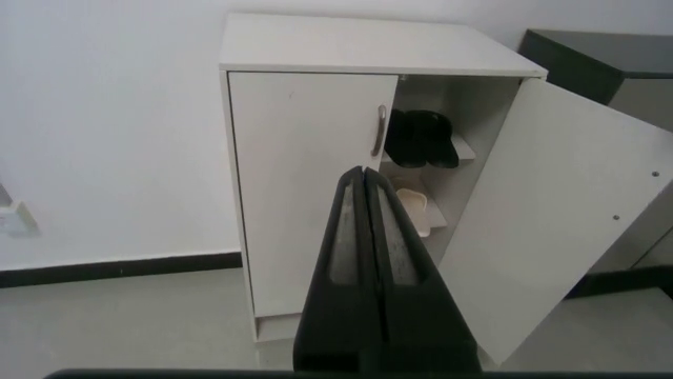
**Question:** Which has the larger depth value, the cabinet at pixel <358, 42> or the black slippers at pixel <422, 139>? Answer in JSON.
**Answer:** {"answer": "black slippers"}

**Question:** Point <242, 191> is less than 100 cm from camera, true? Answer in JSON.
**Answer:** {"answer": true}

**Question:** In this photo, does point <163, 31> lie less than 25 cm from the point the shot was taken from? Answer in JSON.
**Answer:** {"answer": false}

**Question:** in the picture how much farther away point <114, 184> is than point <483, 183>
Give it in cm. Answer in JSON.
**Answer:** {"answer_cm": 12.9}

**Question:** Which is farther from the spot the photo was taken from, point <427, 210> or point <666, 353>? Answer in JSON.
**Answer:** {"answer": "point <666, 353>"}

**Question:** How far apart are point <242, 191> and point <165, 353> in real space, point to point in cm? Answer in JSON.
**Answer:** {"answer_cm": 55.2}

